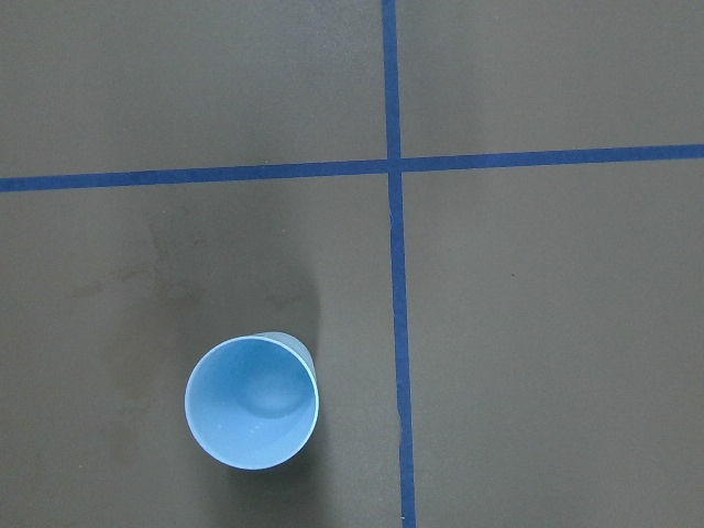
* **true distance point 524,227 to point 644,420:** 167 millimeters
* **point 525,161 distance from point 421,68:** 100 millimeters
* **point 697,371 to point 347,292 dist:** 263 millimeters
